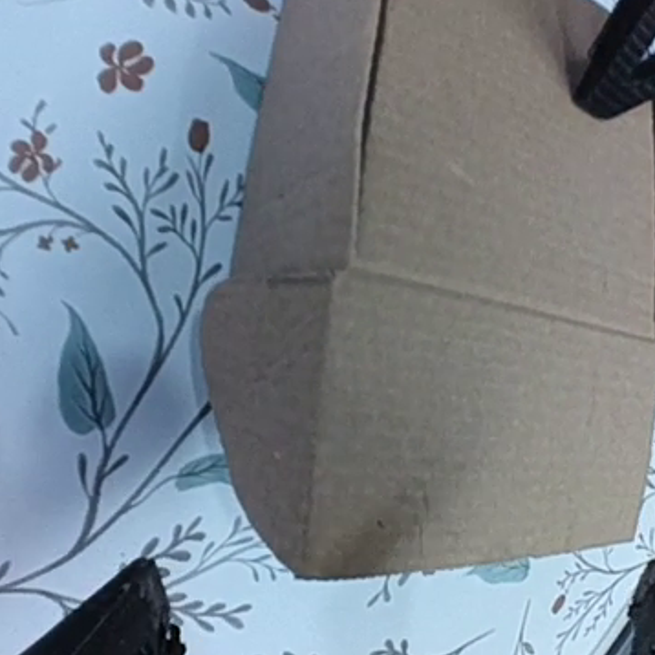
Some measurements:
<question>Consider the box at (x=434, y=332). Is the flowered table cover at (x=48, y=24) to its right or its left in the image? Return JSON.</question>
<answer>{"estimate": "left"}</answer>
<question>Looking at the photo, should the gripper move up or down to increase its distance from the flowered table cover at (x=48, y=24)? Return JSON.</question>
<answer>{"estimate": "down"}</answer>
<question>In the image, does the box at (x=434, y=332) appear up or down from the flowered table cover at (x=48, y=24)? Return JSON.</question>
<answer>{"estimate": "down"}</answer>
